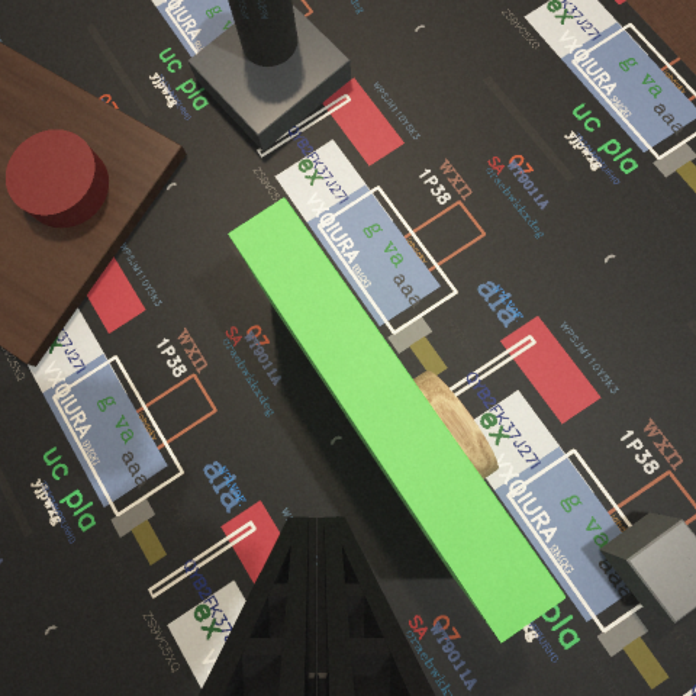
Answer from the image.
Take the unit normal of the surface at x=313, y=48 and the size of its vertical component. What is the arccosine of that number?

approx. 0°

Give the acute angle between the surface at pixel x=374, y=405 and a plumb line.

approx. 90°

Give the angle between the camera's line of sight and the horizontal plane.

approx. 79°

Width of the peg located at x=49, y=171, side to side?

approx. 50 mm

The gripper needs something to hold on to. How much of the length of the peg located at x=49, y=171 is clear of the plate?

approx. 17 mm

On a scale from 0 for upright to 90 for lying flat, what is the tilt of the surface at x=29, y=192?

approx. 90°

